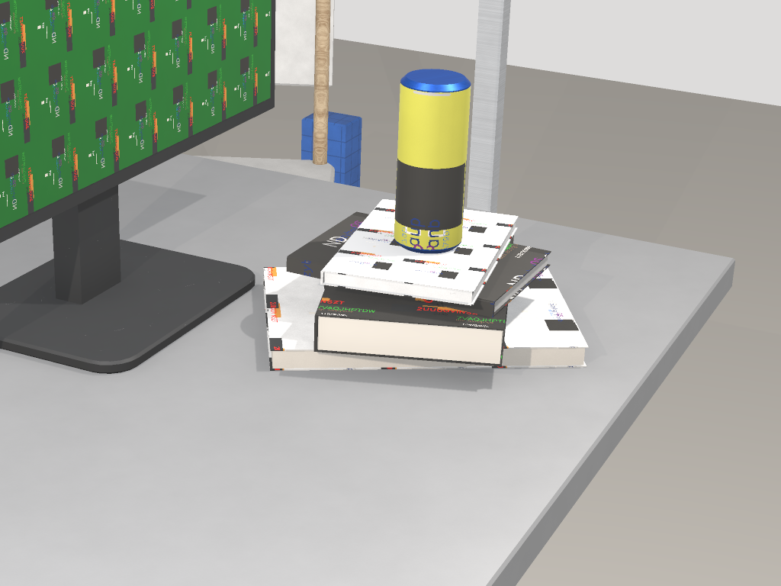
Q: Tell me the distance from the camera to the can at (432,160). Roughly is fine. Tell me briefly.
A: 1.2 metres or so.
Q: What distance separates the book at (419,272) from the camera? Roughly is fine. Tell me briefly.
A: That's 1.2 metres.
Q: Does the spot at (372,339) appear deeper in the image than the spot at (547,558)? (Y/N)
A: N
Q: Which is farther from the spot the photo was taken from, the spot at (670,92) or the spot at (108,221)? Tell me briefly.
A: Looks like the spot at (670,92).
Q: What's the length of the vector from the spot at (139,82) to the spot at (115,344)? Roughly is fine. Tell me briefly.
A: Looks like 0.2 metres.
Q: distance camera the spot at (139,82)
Roughly is fine. Tell me briefly.
A: 1.3 metres.
Q: So how far away from us is the spot at (188,272) in this picture? Roughly is fine. Tell me briefly.
A: Close to 1.3 metres.
Q: Camera distance of the spot at (115,344)? Roughly is fine. Tell me briefly.
A: I'd estimate 1.2 metres.
